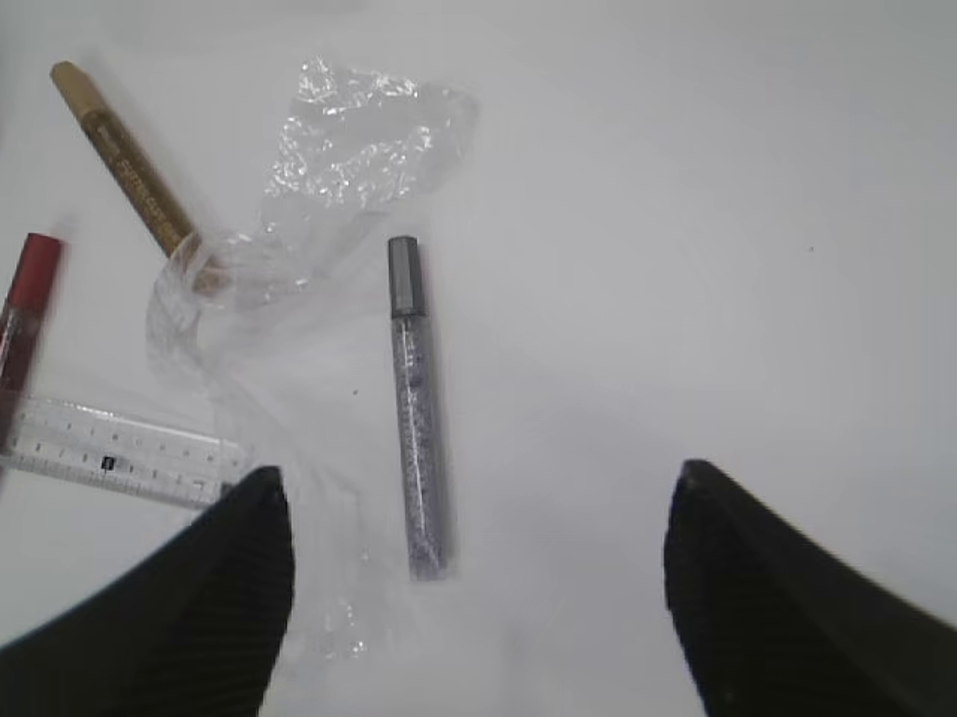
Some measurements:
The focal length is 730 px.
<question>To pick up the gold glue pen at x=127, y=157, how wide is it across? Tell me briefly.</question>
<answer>The gold glue pen at x=127, y=157: about 0.017 m.</answer>
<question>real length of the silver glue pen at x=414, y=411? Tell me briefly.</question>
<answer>0.130 m, roughly.</answer>
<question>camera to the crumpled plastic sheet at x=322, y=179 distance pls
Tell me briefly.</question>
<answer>About 0.310 m from the camera.</answer>
